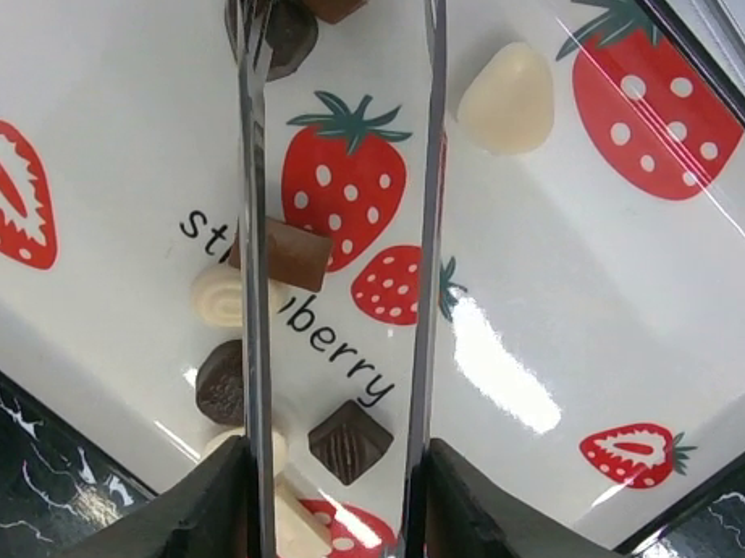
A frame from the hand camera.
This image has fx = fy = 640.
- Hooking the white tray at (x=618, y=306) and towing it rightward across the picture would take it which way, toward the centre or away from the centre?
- away from the centre
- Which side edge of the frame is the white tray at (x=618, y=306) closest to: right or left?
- right
